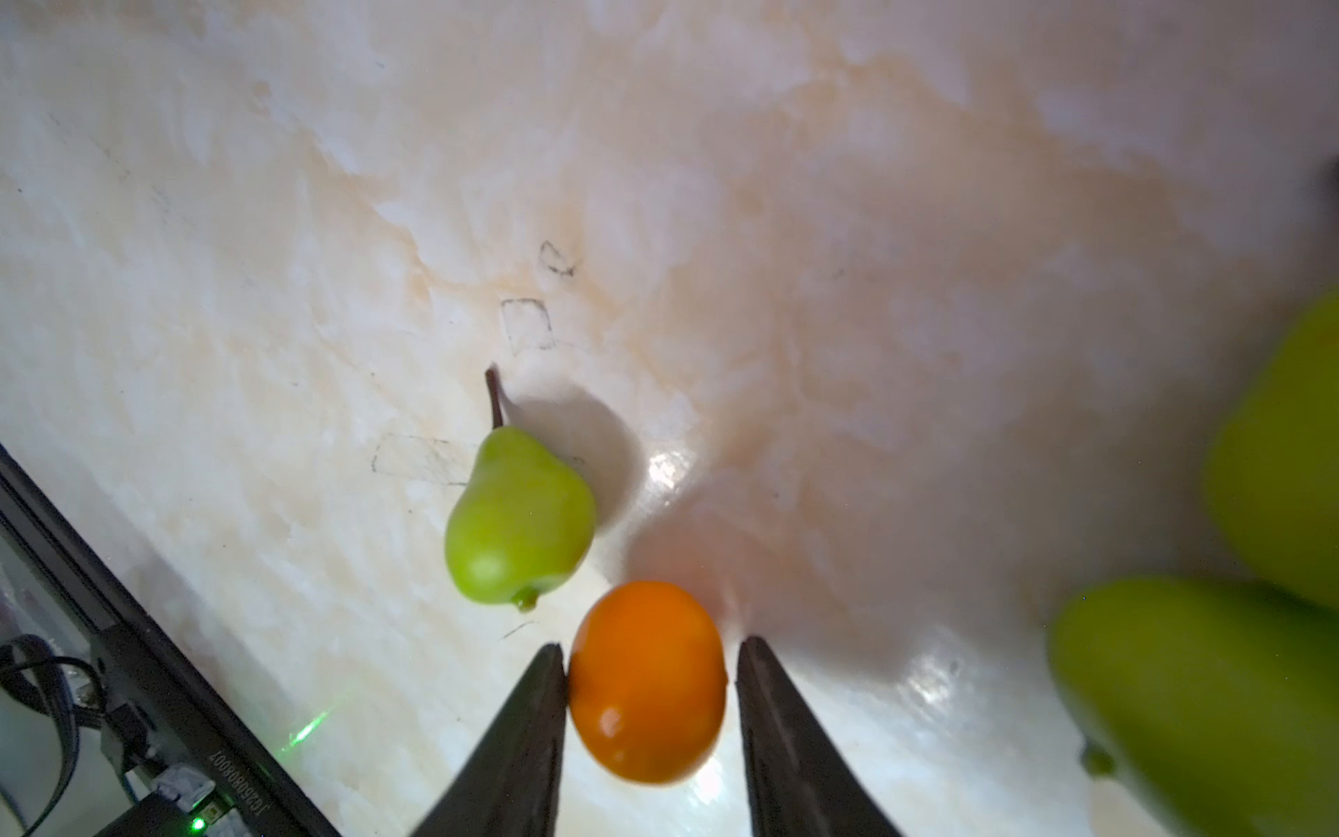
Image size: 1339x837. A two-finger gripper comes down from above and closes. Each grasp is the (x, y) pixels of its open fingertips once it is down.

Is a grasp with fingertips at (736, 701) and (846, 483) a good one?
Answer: No

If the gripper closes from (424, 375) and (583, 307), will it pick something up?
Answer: No

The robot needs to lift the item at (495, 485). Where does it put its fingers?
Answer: [[468, 384], [613, 606]]

